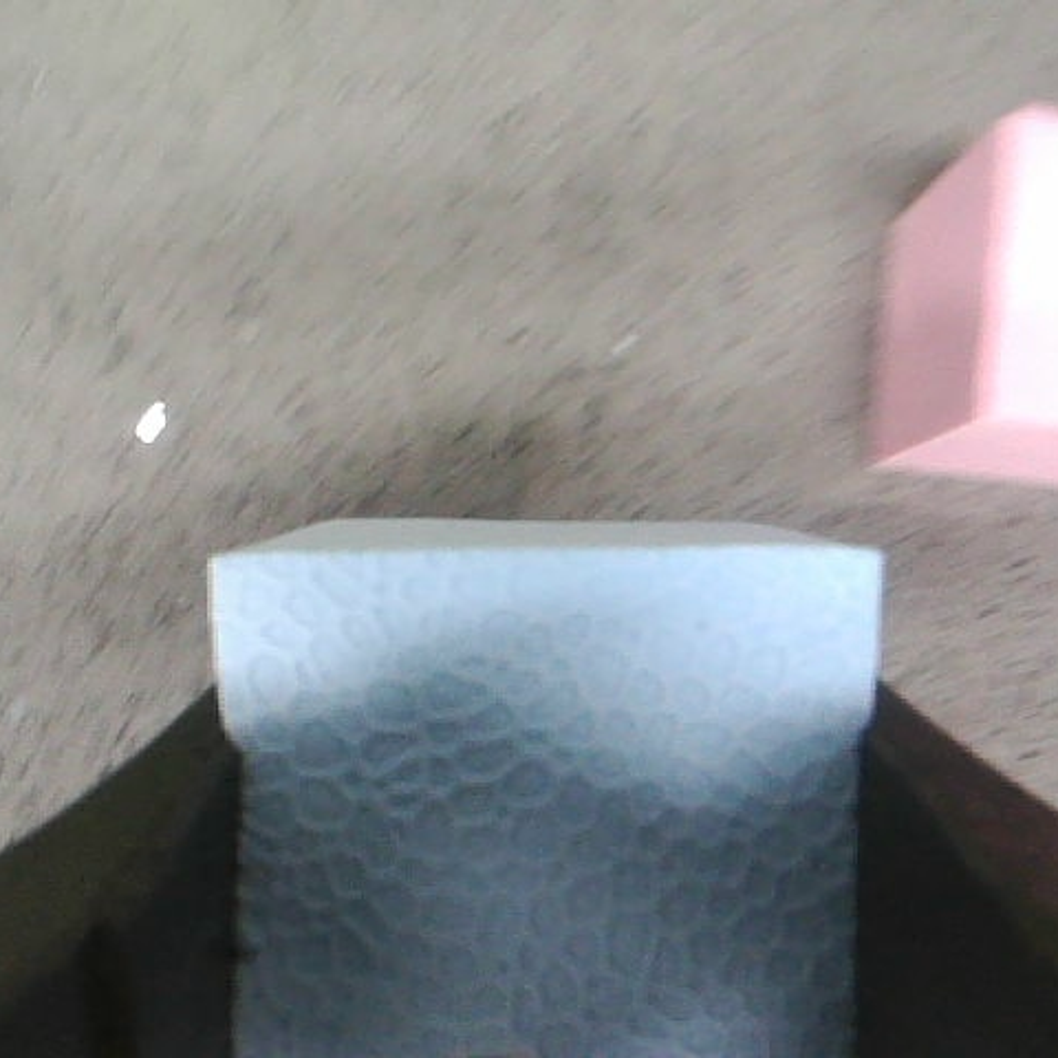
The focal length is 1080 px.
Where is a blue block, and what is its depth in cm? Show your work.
Position in the image: (549, 754)
Edges: (245, 789), (856, 789)
Apparent size = 856 − 245 = 611 px
True size ≈ 5.4 cm
Distance from the camera = focal length × true size / apparent size = 1080 × 5.4 / 611 = 9.5 cm
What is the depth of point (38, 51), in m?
0.26
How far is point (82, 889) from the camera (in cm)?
7.3
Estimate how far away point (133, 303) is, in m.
0.26
